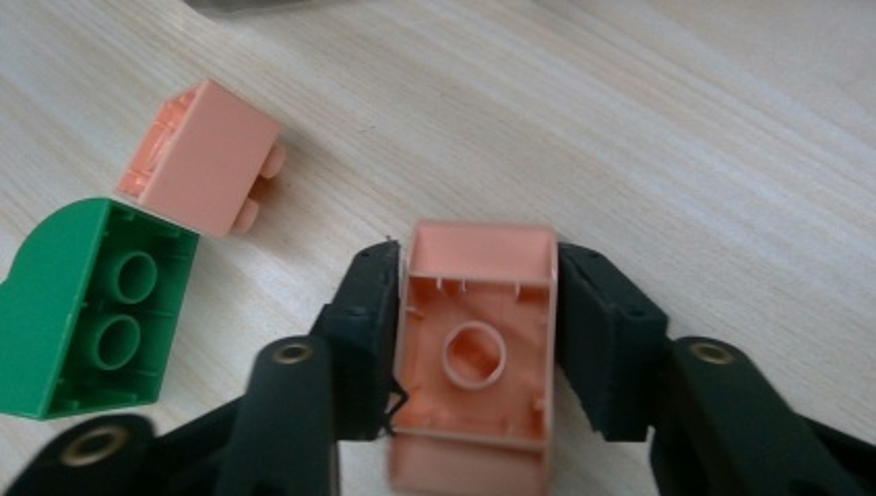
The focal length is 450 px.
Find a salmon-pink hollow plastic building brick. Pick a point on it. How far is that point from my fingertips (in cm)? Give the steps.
Where the fingertips would meet: at (472, 274), depth: about 11.2 cm
Salmon-pink hollow plastic building brick: at (207, 149), depth: about 10.1 cm
Forward = object depth - fingertip depth = 10.1 - 11.2 = -1.1 cm
Right of the fingertips: about -6.1 cm
Down from the fingertips: about -2.9 cm
Total distance = sqrt(forward^2 + right^2 + down^2) = sqrt((-1.1)^2 + (-6.1)^2 + (-2.9)^2) = 6.8 cm
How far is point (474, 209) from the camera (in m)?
0.121
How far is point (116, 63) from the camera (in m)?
0.150
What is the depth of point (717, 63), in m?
0.122
